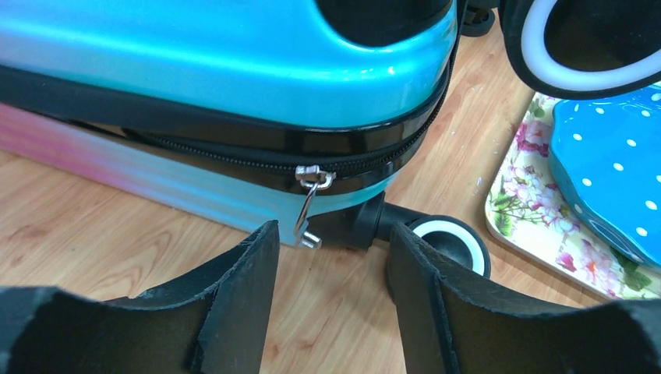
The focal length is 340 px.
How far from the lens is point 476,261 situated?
186 mm

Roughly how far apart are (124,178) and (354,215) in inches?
6.40

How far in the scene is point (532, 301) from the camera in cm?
7.2

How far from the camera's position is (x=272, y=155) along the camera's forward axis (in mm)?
139

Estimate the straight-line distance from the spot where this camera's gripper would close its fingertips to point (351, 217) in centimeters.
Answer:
5.3

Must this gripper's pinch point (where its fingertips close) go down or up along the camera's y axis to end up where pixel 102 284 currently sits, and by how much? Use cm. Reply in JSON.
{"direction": "down", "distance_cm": 4.4}

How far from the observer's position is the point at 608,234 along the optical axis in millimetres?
234

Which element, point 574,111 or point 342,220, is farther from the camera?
point 574,111

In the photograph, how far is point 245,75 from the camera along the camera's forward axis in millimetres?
117

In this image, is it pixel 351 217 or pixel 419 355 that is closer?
pixel 419 355

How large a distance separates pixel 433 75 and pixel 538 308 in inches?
3.60

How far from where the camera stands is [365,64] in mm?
115

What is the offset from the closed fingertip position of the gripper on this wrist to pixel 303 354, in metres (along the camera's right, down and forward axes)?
(-0.019, 0.082, 0.053)

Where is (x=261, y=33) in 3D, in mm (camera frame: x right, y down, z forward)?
(-25, -52, 110)

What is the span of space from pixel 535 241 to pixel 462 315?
219mm

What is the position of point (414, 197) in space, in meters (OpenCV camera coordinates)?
(0.061, 0.006, 0.267)

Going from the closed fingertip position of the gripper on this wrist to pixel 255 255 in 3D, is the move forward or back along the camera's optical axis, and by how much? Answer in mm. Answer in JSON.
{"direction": "back", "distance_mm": 44}

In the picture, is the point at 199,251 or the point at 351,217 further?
the point at 199,251

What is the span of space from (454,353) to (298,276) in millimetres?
167

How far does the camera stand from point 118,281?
0.722 ft

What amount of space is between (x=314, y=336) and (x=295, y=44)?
170 mm

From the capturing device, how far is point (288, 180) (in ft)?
0.488

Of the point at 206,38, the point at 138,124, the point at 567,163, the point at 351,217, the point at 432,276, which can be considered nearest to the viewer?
the point at 432,276

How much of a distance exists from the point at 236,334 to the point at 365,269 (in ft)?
0.503

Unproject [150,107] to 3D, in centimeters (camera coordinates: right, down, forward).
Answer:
(-7.5, -3.4, 13.5)

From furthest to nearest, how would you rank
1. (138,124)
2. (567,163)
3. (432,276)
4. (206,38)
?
(567,163) > (138,124) > (206,38) > (432,276)

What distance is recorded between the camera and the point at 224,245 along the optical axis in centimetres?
23.7
